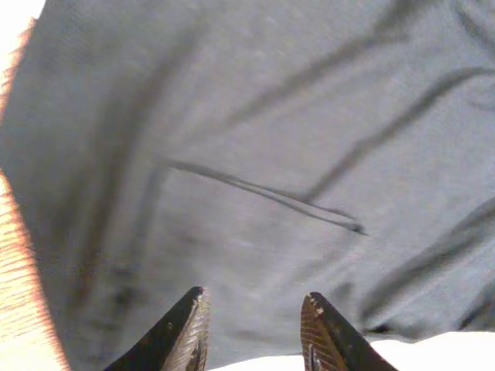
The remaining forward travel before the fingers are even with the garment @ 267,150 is 6 in.
